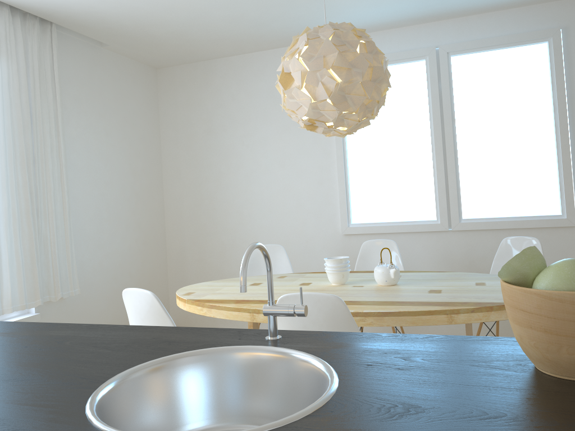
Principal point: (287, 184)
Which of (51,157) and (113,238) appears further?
(113,238)

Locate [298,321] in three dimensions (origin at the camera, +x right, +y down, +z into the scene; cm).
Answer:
(4, 52, 186)

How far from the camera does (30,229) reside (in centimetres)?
343

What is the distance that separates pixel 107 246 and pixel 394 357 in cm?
386

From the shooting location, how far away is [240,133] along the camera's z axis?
490cm

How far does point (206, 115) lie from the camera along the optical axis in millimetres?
5033

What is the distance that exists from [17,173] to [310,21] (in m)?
2.50

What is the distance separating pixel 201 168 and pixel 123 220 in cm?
94

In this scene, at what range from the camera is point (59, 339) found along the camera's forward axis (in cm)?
118

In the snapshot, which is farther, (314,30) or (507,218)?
(507,218)

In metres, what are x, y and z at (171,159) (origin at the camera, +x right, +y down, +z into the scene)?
(-1.20, -0.25, 5.16)

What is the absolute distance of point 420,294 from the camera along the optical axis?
2.50 metres

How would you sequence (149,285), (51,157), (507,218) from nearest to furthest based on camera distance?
(51,157), (507,218), (149,285)

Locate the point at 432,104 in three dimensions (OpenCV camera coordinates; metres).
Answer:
(1.24, -0.68, 4.25)

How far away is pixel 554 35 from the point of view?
3947 millimetres

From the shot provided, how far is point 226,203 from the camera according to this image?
16.2 feet

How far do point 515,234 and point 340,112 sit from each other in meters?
2.32

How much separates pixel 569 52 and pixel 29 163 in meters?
4.17

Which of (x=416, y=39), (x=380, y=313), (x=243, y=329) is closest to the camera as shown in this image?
(x=243, y=329)

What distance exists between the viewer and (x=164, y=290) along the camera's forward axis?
16.7ft

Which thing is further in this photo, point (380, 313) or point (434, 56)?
point (434, 56)

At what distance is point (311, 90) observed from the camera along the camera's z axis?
8.48 feet

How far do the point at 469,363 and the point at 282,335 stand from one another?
408mm
